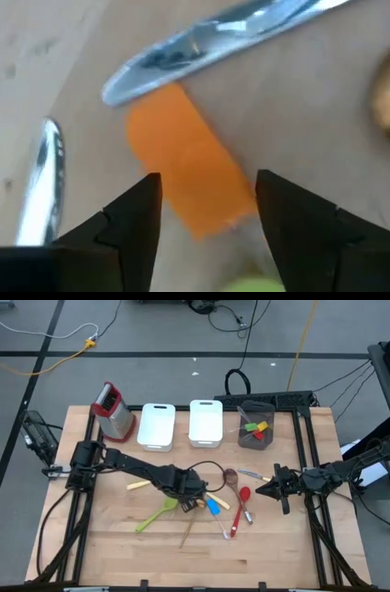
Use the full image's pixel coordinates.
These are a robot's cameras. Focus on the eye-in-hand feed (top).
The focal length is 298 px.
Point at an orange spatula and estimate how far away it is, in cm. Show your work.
Pixel: (190, 168)
Opposite edges: (144, 97), (231, 224)
Size in pixels = √((231 − 144)² + (224 − 97)²) = 154 px
Physical size ≈ 6.1 cm
Depth = focal length × physical size ÷ size in pixels = 298 × 6.1 ÷ 154 = 11.8 cm
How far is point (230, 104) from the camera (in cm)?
11.7
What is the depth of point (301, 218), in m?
0.07
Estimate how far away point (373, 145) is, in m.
0.11
